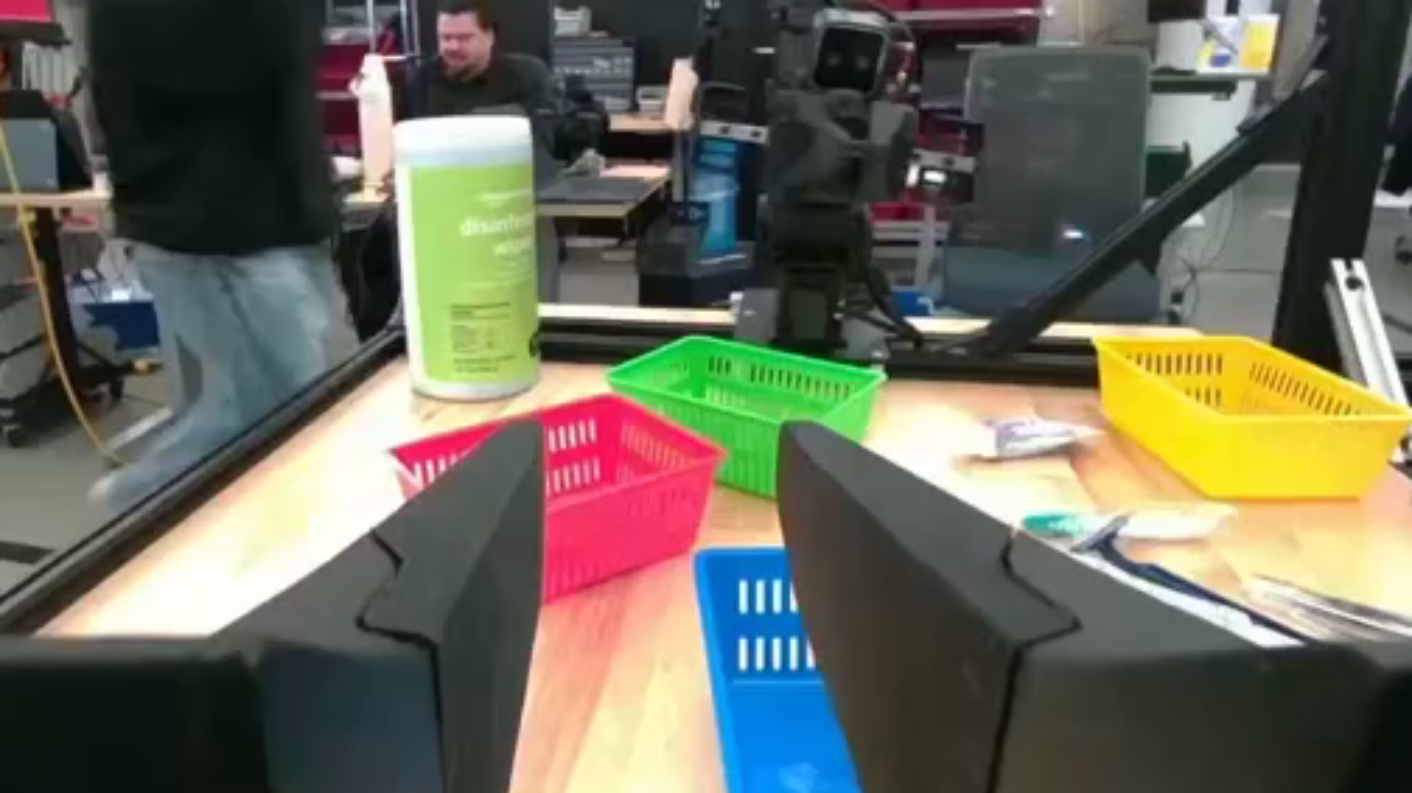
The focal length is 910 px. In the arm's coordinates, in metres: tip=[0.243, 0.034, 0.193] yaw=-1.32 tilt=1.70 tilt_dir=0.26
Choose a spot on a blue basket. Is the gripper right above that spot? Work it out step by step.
Blue basket: pixel (785, 755)
Where the gripper would land: below the picture
Offset right in the picture ≈ 0.066 m
Offset up in the picture ≈ 0.192 m
Picture right, in the arm's axes = (cos(yaw), sin(yaw)) = (cos(-1.32), sin(-1.32)) = (0.248, -0.969)
Picture up, in the arm's axes = (-sin(yaw), cos(yaw)) = (0.969, 0.248)
Move = offset right × picture right + offset up × picture up = 0.066 × (0.248, -0.969) + 0.192 × (0.969, 0.248) = (0.202, -0.016) m
Target = tip + move = (0.243, 0.034) + (0.202, -0.016) = (0.445, 0.018) m
Length of the move = √(0.202² + (-0.016)²) = 0.203 m
Lined up (within 0.02 m)? 0.203 ≥ 0.02, so no
